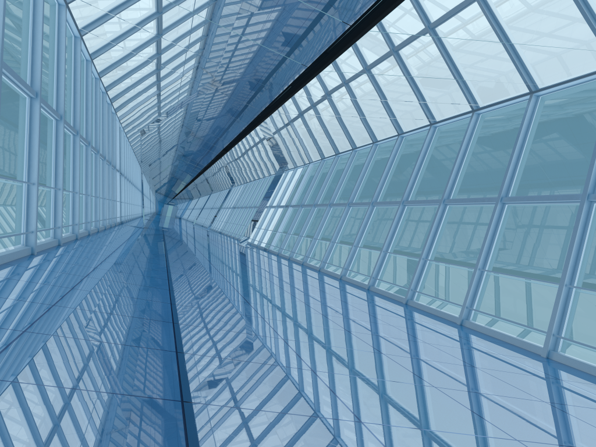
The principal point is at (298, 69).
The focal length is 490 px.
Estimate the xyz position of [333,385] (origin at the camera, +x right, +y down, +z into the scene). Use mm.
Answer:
(245, 2158, 3369)

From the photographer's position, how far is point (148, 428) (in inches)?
85.5

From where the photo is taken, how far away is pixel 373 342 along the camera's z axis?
17.1 feet

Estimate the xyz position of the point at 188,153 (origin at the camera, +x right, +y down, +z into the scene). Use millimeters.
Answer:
(-5390, 4120, 24338)

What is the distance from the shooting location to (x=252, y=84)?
10186mm

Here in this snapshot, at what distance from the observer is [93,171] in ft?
79.8

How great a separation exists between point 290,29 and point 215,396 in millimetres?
5003

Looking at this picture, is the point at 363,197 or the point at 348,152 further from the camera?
the point at 363,197

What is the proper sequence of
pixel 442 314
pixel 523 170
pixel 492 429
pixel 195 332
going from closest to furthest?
pixel 492 429, pixel 195 332, pixel 442 314, pixel 523 170

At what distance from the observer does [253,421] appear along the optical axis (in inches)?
97.4

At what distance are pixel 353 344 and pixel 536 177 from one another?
44.2 metres

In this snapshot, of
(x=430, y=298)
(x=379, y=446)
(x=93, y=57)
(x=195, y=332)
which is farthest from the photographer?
(x=430, y=298)

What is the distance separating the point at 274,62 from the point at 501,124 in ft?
133

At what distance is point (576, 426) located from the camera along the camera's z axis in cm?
350

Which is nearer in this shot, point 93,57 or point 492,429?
point 492,429

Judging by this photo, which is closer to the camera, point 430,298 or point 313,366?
point 313,366

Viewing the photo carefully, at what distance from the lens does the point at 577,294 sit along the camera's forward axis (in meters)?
41.5

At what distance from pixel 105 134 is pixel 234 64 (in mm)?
9663

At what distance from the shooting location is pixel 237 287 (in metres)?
7.69

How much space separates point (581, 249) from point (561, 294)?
721 mm

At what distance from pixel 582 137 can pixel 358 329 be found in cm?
4856

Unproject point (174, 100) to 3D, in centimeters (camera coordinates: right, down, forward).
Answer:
(-360, 89, 1442)

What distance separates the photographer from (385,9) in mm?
6053
